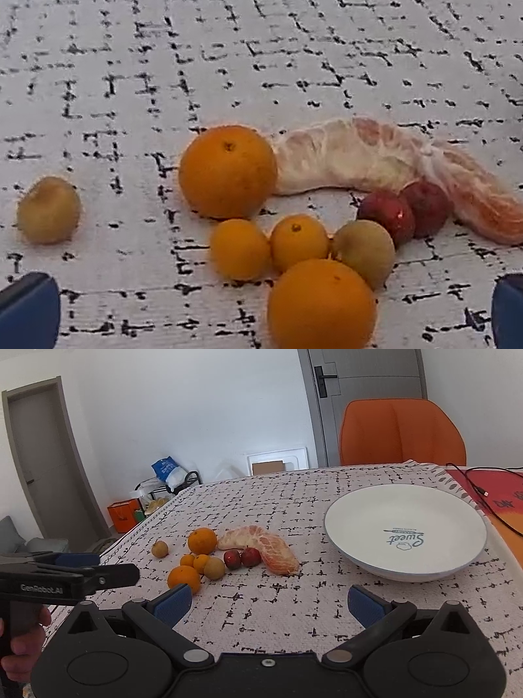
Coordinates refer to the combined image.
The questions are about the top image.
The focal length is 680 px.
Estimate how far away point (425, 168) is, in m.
0.31
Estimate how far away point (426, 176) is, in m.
0.31
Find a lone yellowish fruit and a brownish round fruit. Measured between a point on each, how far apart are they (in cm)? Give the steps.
Lone yellowish fruit: pixel (46, 210), depth ≈ 25.8 cm
Brownish round fruit: pixel (364, 251), depth ≈ 25.6 cm
Offset in the image plane ≈ 12.6 cm
Depth offset = 25.8 − 25.6 = 0.2 cm
Distance = √(offset in the image plane² + depth offset²) = √(12.6² + 0.2²) = 12.6 cm
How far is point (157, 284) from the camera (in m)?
0.26
